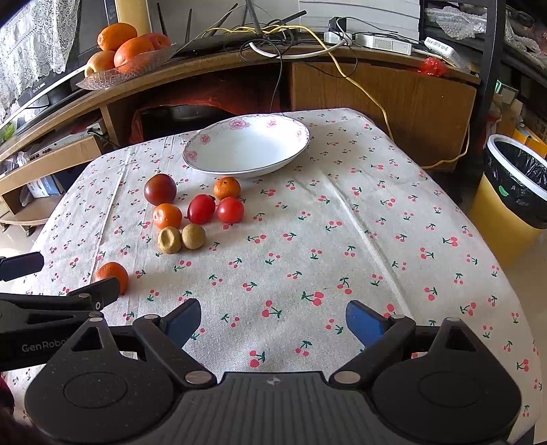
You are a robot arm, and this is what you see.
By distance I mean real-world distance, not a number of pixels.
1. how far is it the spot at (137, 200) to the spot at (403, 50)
approximately 63.7 cm
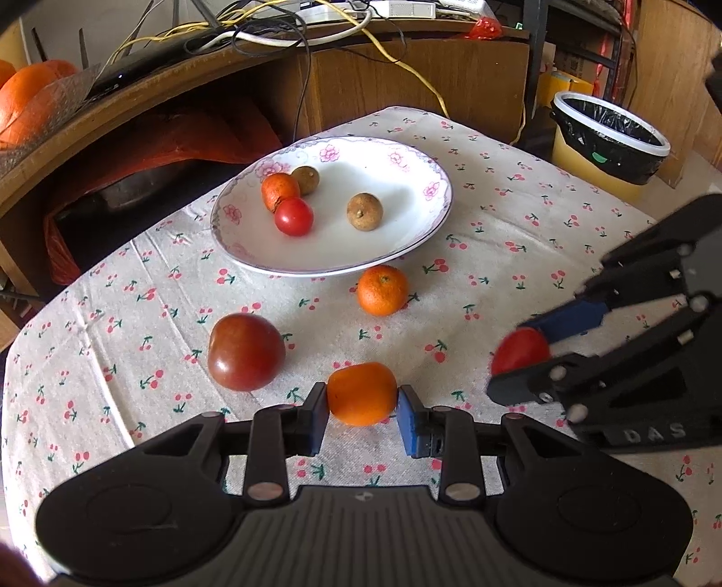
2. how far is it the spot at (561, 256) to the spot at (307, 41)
approximately 31.3 cm
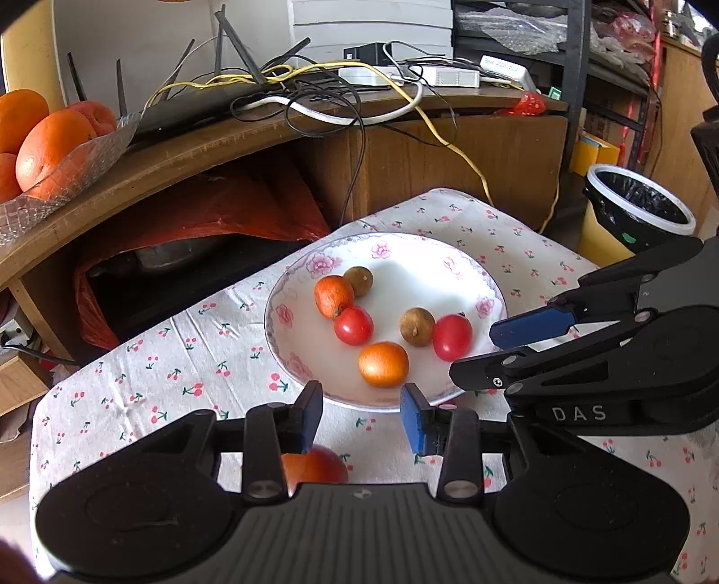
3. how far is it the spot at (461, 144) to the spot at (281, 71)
approximately 28.4 cm
